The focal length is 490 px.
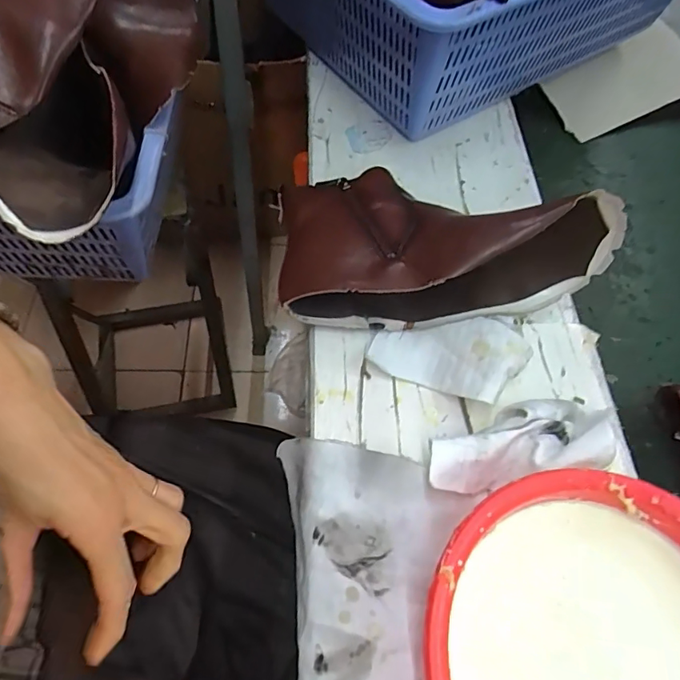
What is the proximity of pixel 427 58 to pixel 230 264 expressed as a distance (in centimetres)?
85.8

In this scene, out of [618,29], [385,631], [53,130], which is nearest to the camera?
[385,631]

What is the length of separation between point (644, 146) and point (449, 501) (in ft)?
1.782

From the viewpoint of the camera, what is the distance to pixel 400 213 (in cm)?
41.0

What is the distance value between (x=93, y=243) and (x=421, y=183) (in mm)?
321

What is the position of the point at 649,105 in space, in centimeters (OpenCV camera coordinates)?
(40.1, -30.4, 63.6)

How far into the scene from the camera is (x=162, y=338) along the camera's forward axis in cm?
122.2

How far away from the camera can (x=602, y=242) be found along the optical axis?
0.373m

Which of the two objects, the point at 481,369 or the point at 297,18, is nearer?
the point at 481,369

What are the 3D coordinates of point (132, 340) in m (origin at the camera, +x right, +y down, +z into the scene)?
(-0.511, 0.001, 1.210)

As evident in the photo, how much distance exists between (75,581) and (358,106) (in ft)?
1.687

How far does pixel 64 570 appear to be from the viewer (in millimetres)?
284

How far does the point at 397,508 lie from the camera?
340 mm

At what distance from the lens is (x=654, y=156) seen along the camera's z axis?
602 mm

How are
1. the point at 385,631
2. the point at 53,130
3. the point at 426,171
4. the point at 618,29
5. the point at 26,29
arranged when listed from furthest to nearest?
1. the point at 618,29
2. the point at 426,171
3. the point at 53,130
4. the point at 26,29
5. the point at 385,631

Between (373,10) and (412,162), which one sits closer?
(373,10)

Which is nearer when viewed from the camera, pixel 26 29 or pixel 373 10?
pixel 26 29

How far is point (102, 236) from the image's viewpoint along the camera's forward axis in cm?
43.7

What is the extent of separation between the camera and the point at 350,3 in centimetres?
47.2

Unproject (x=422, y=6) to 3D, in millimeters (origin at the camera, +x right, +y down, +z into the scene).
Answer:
(65, -262, 387)

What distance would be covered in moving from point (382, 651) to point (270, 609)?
121mm

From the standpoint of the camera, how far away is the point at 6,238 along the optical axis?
1.443 feet

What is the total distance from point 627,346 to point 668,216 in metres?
0.198
